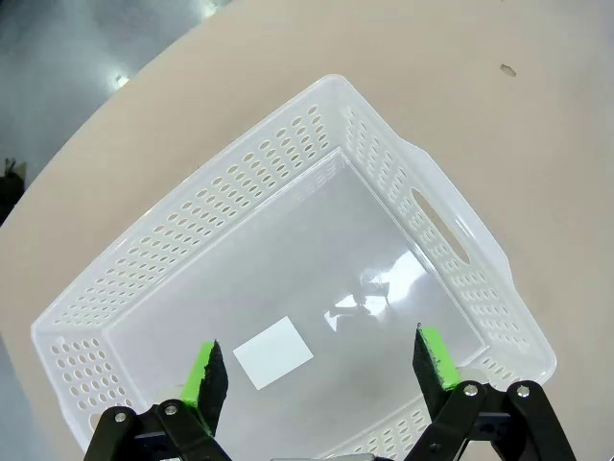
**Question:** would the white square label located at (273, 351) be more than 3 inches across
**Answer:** no

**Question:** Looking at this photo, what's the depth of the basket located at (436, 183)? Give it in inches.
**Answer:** The camera sees the basket located at (436, 183) at a depth of 6.7 inches.

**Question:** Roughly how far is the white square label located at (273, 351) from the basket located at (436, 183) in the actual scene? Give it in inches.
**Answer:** A straight line from the white square label located at (273, 351) to the basket located at (436, 183) would be 6.3 inches long.

